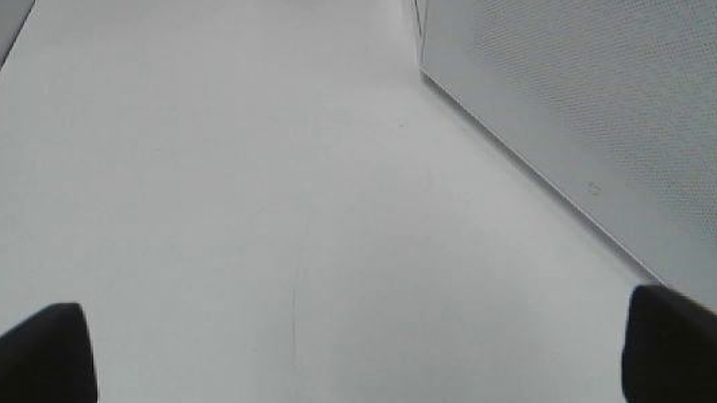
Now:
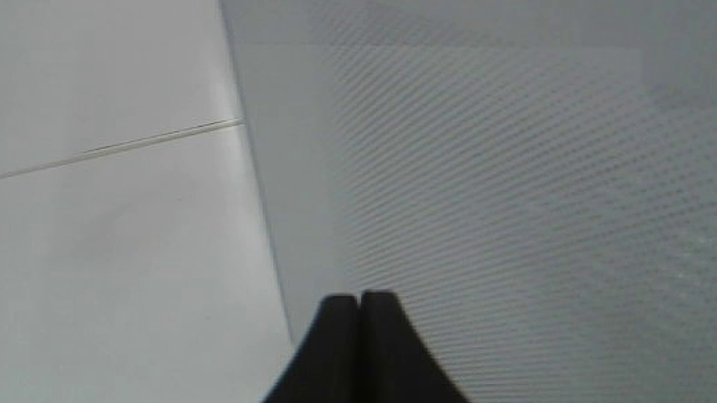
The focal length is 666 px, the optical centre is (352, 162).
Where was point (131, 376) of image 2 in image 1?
[317, 67]
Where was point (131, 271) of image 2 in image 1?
[317, 12]
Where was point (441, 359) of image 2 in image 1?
[512, 62]
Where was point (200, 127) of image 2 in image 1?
out of view
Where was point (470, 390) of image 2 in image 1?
[523, 80]
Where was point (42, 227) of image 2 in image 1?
out of view
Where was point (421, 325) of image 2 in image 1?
[506, 41]
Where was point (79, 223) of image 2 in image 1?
out of view
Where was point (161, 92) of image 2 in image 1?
out of view
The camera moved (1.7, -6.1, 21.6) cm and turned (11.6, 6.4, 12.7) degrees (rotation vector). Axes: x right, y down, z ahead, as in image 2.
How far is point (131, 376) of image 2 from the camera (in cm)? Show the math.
Same point in image 1: (317, 67)
Lens distortion: small
Without the rotation = (317, 67) rotated by (-11.6, -6.4, -12.7) degrees = (237, 220)
Parallax in y = 220 - 376 = -156 px
Pixels from centre = 220 - 162 = 58 px
Depth = (focal length * move down - pixels from centre * move ahead) / parallax = (666 * (-6.1) - 58 * 21.6) / (-156) = (-4062.6 - 1252.8) / (-156) = -5315.4 / (-156) = 34.1 cm
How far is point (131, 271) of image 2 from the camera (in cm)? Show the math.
Same point in image 1: (317, 12)
Lens distortion: small
Without the rotation = (317, 12) rotated by (-11.6, -6.4, -12.7) degrees = (226, 167)
Parallax in y = 167 - 271 = -104 px
Pixels from centre = 167 - 162 = 5 px
Depth = (focal length * move down - pixels from centre * move ahead) / parallax = (666 * (-6.1) - 5 * 21.6) / (-104) = (-4062.6 - 108) / (-104) = -4170.6 / (-104) = 40.1 cm
